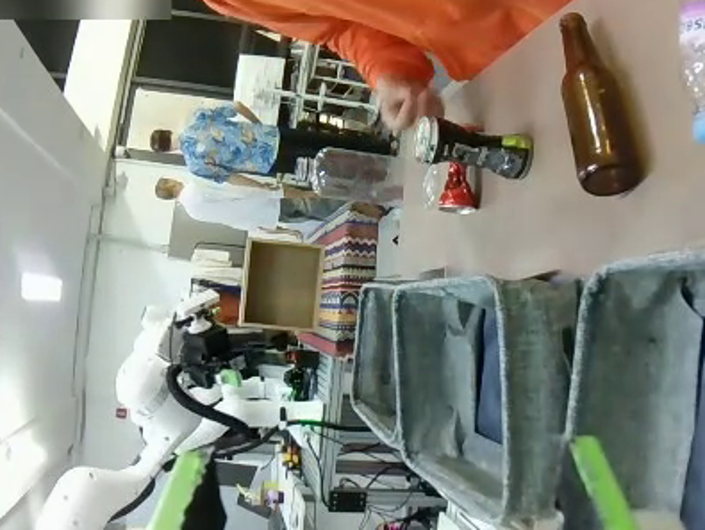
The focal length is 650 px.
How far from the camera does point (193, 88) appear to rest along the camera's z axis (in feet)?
19.063

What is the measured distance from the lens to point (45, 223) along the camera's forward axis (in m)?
4.303

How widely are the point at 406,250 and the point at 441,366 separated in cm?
42.5

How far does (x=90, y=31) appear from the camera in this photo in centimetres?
559.1

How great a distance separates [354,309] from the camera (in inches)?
92.27

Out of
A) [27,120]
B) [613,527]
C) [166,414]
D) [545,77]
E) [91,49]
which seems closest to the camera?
[613,527]

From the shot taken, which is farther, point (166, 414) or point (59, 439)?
point (59, 439)

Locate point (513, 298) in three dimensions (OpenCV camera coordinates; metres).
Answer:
(0.132, 0.028, 0.515)

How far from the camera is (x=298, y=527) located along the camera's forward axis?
244.6 cm

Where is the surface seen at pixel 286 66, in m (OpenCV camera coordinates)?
(-0.550, -1.628, 5.103)

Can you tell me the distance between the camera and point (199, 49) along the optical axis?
5.803 m

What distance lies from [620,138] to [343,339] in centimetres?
189.0

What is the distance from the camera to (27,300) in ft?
13.356

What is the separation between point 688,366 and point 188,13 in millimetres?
6108

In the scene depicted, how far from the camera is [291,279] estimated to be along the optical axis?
286.0cm

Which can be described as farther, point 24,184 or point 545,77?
point 24,184

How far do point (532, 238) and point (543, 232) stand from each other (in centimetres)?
2.4

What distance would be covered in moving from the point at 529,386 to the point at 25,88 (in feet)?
12.781

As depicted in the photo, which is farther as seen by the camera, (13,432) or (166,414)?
(13,432)

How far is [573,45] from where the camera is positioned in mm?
560

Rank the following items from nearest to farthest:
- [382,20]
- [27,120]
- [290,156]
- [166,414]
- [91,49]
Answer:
[382,20], [166,414], [27,120], [290,156], [91,49]

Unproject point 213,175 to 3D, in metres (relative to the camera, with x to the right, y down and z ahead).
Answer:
(-0.965, -0.617, 4.355)

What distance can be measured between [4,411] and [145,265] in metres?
2.312
